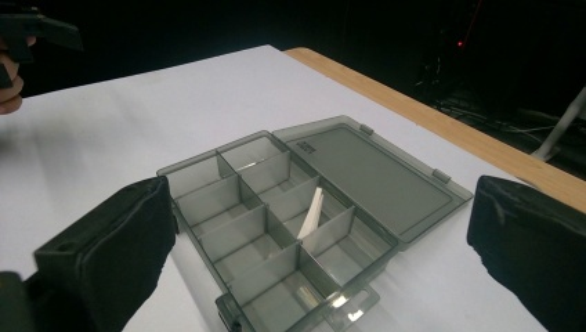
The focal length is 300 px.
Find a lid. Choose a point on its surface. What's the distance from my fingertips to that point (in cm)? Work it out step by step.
Where the fingertips would meet: at (316, 183), depth ≈ 11.2 cm
Lid: at (401, 190), depth ≈ 33.8 cm
Ahead = object depth − fingertip depth = 33.8 − 11.2 = 22.6 cm
Right of the fingertips ≈ 11.4 cm
Down from the fingertips ≈ 2.1 cm
Straight-line distance = √(ahead² + right² + down²) = √(22.6² + 11.4² + 2.1²) = 25.4 cm
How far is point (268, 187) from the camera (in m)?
0.333
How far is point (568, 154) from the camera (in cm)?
141.6
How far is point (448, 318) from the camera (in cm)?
23.7
